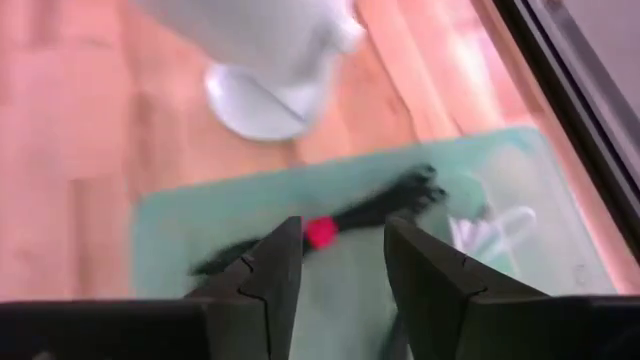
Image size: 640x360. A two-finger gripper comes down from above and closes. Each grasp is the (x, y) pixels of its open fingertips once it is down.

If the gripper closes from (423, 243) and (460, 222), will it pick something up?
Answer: No

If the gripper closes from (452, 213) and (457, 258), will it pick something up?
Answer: Yes

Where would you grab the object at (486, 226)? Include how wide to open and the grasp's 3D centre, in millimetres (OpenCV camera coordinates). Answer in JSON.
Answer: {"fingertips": [[460, 209], [462, 265]], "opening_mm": 42, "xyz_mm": [106, 43, 241]}

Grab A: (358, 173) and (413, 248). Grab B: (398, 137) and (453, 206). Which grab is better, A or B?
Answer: A

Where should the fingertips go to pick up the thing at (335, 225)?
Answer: [[356, 188], [386, 238]]

